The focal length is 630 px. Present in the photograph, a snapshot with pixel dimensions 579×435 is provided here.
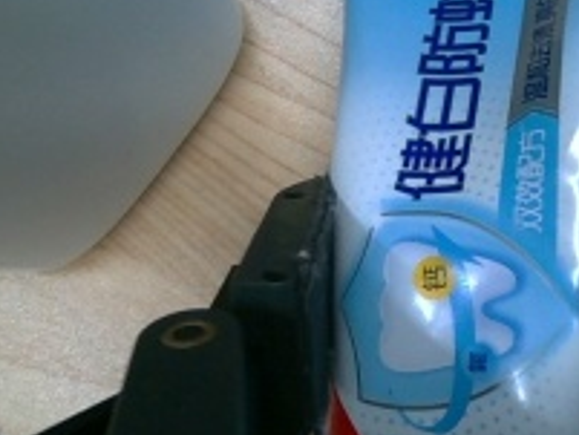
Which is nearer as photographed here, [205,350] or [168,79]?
[205,350]

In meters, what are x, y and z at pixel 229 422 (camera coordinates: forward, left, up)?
(0.059, 0.005, -0.019)

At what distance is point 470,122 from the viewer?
0.288 feet

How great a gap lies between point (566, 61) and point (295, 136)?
1.97 inches

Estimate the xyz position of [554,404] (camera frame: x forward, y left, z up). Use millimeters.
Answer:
(75, -34, -24)

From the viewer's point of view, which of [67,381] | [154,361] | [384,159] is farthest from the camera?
[67,381]

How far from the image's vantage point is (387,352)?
79mm

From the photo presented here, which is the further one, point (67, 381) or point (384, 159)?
point (67, 381)

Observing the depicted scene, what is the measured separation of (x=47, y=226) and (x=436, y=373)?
0.191ft

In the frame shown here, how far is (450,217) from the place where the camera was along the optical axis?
84 mm

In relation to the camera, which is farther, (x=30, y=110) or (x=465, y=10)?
(x=465, y=10)

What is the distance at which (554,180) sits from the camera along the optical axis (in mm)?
78

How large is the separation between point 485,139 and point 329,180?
0.023 meters

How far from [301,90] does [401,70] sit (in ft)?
0.083

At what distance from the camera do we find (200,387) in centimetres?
6.4

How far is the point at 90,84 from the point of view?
0.078 m

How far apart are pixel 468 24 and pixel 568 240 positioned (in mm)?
40

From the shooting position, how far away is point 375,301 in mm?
79

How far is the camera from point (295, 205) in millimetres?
89

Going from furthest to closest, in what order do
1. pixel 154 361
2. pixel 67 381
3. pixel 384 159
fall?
pixel 67 381
pixel 384 159
pixel 154 361

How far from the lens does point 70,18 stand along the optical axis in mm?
68

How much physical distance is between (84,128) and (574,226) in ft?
0.204

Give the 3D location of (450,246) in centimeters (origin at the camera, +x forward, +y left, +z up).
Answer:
(8.2, -2.2, -0.4)
